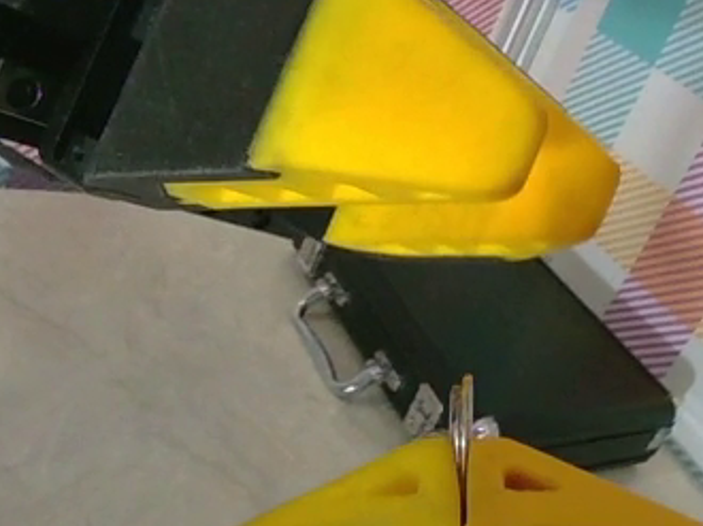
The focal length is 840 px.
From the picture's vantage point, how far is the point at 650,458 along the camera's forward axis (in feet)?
2.167

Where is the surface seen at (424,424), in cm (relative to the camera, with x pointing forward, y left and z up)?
(56.6, -5.0, -10.6)

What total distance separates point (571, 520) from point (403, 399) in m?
0.523

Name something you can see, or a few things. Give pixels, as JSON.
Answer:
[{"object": "thin grey metal keyring", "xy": [461, 412]}]

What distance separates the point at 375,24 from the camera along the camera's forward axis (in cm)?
11.1

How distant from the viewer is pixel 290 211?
151 mm

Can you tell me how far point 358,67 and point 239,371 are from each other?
50.6 cm

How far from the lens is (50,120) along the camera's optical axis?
0.504 feet

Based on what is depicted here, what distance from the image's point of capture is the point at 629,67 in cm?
77.1

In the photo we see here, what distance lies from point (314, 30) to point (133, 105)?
0.035 m

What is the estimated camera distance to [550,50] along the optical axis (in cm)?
86.0

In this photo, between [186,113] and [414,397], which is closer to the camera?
[186,113]

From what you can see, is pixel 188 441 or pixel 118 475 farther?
pixel 188 441

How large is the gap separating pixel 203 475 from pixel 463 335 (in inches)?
7.85

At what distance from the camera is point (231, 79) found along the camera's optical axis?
12.2 cm

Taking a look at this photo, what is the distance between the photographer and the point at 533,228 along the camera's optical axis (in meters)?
0.146

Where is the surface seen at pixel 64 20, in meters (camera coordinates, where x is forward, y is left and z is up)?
(0.143, 0.048, 0.041)

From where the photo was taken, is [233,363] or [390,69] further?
[233,363]
